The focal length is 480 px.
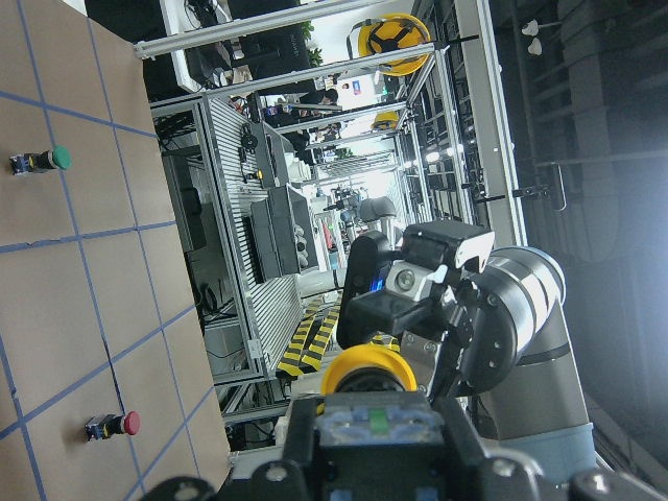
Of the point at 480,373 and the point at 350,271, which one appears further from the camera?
the point at 350,271

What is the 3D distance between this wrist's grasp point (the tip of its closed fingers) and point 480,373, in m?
0.141

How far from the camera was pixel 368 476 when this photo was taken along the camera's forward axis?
133 mm

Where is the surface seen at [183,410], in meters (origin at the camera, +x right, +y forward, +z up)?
(-0.376, 1.185, -0.388)

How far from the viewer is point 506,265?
334mm

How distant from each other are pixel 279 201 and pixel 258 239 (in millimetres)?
205

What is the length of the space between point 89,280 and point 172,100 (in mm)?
1324

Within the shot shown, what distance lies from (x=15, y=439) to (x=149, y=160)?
787 mm

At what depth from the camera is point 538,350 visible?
15.16 inches

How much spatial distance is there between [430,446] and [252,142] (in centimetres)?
261.7

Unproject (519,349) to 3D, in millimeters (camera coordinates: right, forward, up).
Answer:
(105, 280, -56)

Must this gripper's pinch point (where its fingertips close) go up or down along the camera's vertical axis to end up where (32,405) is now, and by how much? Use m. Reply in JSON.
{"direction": "down", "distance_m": 0.165}

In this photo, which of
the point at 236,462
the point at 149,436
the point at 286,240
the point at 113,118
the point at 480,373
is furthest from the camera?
the point at 286,240

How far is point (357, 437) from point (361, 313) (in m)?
0.058

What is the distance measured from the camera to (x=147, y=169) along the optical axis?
123.8 centimetres

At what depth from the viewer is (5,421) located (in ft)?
2.120

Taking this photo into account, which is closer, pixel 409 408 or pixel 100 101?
pixel 409 408

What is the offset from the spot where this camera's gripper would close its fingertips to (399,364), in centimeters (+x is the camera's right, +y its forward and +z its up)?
(1.3, 3.4, 1.2)

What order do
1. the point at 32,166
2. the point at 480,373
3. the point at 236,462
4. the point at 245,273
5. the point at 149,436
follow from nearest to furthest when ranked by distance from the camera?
the point at 480,373
the point at 32,166
the point at 149,436
the point at 236,462
the point at 245,273

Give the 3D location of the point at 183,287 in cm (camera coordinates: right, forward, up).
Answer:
(-42.1, 132.6, -9.6)

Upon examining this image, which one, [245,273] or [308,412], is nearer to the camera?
[308,412]

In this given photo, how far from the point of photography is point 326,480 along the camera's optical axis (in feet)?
0.435

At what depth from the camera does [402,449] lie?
5.13 inches

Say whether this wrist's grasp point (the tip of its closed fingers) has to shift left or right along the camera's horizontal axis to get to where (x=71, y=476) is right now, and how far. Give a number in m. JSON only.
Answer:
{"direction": "left", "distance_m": 0.426}

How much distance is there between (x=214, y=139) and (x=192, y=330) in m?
0.973

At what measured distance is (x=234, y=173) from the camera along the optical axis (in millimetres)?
2183

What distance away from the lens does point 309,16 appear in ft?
4.155
